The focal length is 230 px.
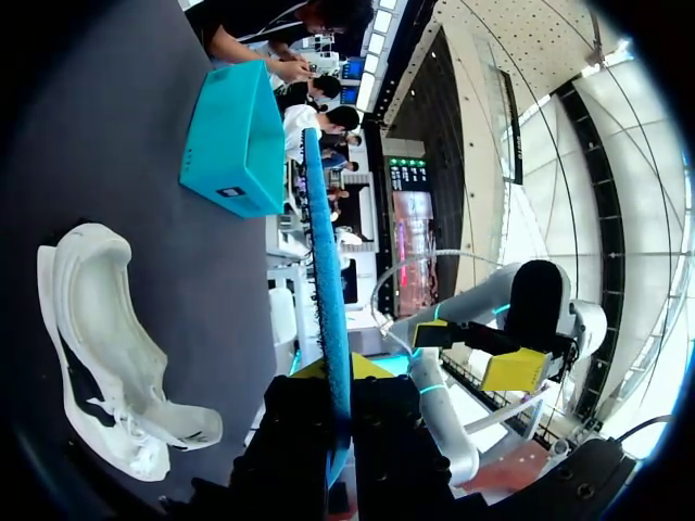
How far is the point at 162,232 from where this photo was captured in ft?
0.928

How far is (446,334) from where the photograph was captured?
0.652ft

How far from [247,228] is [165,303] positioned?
47.5cm

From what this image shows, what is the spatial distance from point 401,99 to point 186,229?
928.7 centimetres

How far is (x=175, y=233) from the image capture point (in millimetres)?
322

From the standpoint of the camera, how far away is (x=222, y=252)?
0.525 m

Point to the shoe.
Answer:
[104,338]

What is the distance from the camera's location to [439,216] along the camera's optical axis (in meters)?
6.795

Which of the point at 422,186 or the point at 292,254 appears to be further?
the point at 422,186

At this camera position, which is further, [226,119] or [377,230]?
[377,230]

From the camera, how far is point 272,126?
618mm

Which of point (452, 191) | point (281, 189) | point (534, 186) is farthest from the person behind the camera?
point (452, 191)

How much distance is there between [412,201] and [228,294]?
7.376m

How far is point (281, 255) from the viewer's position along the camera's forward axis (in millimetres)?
3074

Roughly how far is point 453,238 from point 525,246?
2190mm

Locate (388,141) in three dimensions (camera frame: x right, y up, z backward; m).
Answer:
(1.513, 4.394, -7.202)

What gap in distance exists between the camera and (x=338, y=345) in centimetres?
6.1

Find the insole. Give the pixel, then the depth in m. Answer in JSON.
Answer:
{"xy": [326, 271], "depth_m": 0.062}

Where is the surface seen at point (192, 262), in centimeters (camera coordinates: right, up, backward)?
(-30.2, 0.7, -38.3)
